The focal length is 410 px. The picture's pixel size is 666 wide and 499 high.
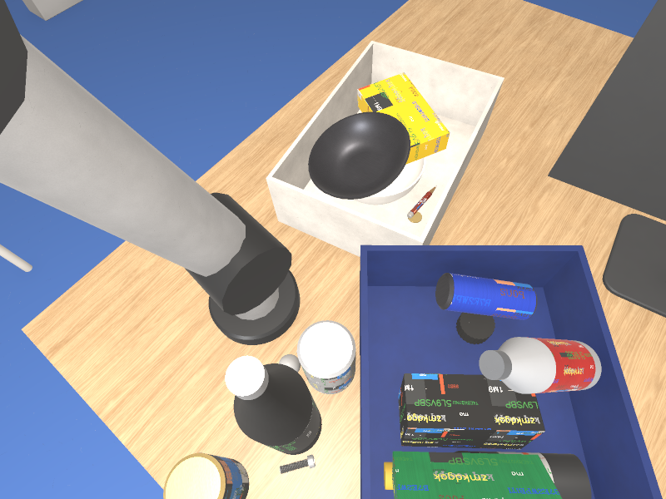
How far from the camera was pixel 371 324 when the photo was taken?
0.635 m

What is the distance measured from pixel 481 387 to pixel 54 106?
1.630 feet

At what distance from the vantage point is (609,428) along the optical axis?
0.481 meters

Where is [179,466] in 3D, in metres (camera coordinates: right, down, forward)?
(-0.165, 0.234, 0.442)

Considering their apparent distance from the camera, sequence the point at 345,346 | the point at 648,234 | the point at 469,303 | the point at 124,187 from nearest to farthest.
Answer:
the point at 124,187 → the point at 345,346 → the point at 469,303 → the point at 648,234

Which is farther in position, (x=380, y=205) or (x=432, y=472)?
(x=380, y=205)

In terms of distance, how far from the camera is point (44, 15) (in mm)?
2187

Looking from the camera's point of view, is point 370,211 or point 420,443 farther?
point 370,211

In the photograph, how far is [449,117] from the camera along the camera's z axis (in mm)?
845

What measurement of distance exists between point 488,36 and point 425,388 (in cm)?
86.9

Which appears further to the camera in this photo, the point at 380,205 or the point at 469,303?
the point at 380,205

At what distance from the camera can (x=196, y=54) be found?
200.8cm

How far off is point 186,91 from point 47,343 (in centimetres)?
152.5

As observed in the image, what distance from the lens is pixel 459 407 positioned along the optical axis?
0.484 metres

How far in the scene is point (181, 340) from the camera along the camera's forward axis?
639 mm

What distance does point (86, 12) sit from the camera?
2.235 metres

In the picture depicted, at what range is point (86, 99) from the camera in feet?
0.864

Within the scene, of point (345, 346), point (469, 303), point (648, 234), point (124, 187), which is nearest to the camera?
point (124, 187)

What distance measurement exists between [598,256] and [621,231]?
2.42 inches

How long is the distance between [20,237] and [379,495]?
1607mm

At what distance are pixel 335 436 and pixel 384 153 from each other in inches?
17.34

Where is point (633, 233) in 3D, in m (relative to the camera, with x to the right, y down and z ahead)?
(0.503, -0.027, 0.686)

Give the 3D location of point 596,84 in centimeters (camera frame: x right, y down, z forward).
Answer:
(56.5, -35.4, 88.0)
